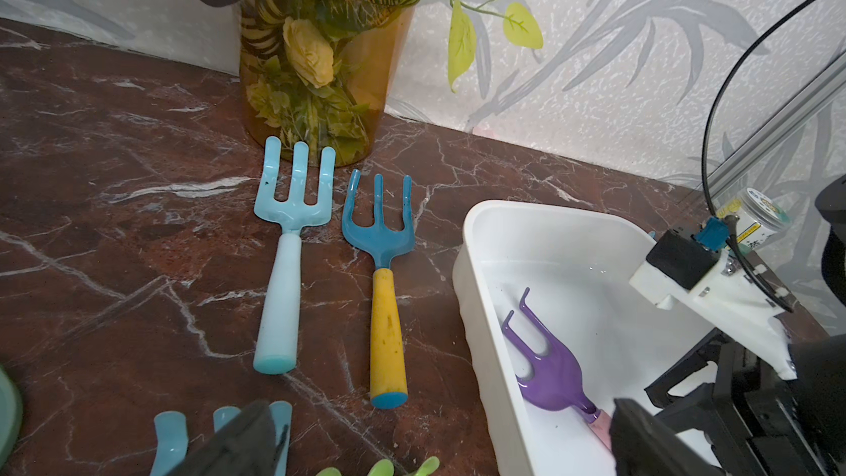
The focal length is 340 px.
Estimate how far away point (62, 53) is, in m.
0.337
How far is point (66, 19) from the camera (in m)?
0.368
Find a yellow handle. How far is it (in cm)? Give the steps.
Position in the image: (388, 373)
Edge pixels: (389, 269), (389, 408)
Size in pixels = 408 - 269 = 139 px
Physical size ≈ 10.1 cm
Distance = focal length × physical size / size in pixels = 340 × 10.1 / 139 = 24.7 cm
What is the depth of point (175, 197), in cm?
28.3
